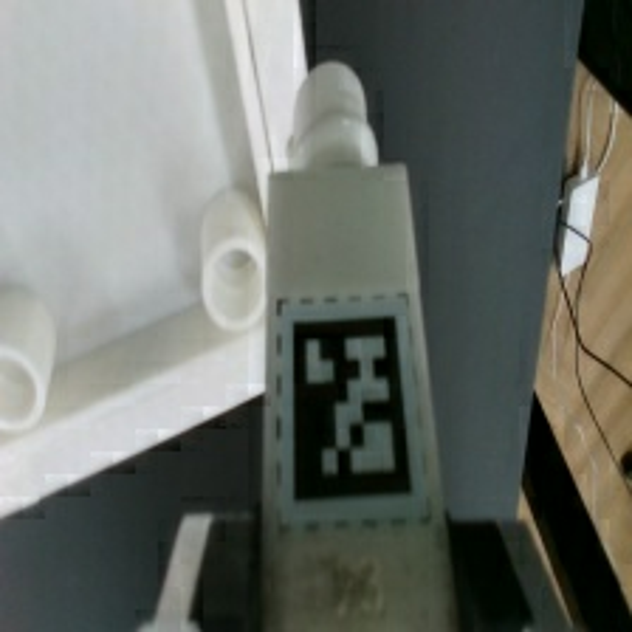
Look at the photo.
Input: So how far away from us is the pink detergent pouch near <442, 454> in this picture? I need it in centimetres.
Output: I don't see the pink detergent pouch anywhere in the frame.
Input: Tell me if the point at <74, 500> is farther away than the point at <35, 111>. (Y/N)
Output: Y
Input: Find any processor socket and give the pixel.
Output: I can't tell, because I don't see any processor socket.
